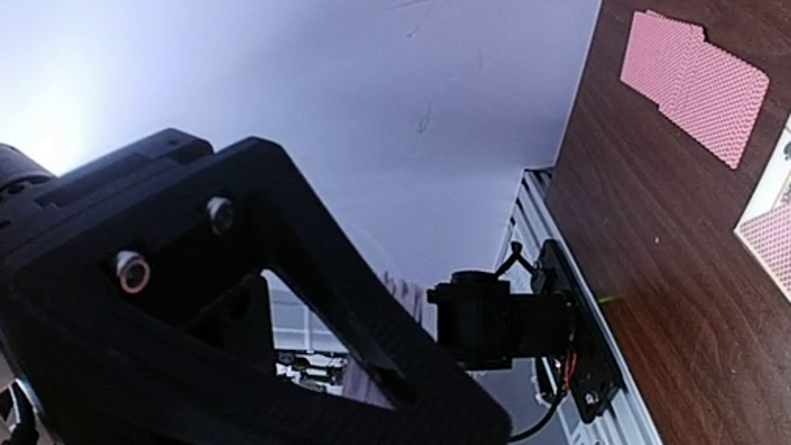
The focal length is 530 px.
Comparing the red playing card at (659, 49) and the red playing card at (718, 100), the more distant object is the red playing card at (659, 49).
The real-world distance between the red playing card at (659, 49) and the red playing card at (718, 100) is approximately 3.3 inches.
